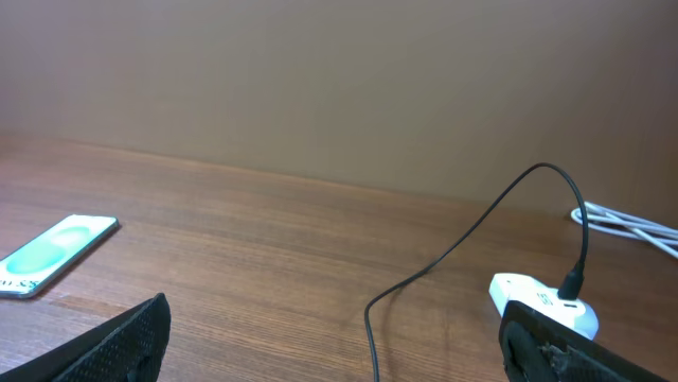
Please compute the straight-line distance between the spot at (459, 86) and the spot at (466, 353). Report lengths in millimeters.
about 391 millimeters
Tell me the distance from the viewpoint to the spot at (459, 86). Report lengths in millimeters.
about 537 millimeters
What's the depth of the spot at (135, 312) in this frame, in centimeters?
about 8.1 centimeters
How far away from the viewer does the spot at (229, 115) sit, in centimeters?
about 63.4 centimeters
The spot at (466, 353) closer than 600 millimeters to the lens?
yes
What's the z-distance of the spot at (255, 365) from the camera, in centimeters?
about 28.6 centimeters
